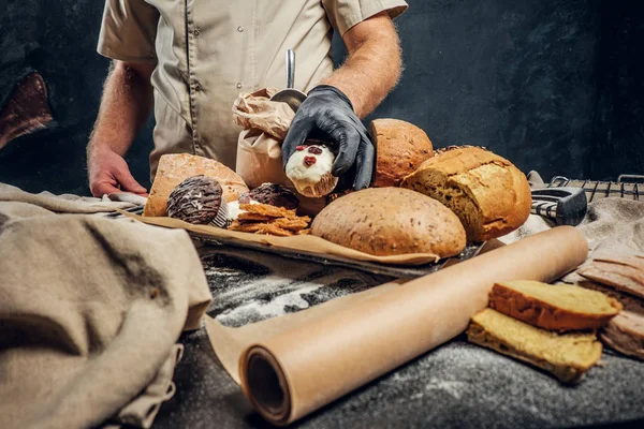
The black latex glove has a depth from the camera of 81.8 cm.
The estimated depth of the paper bag from the camera is 91.4 cm.
The cake slice at pixel column 536, row 344 and the round rustic bread at pixel column 391, row 223 differ in depth, and the closer of them is the cake slice.
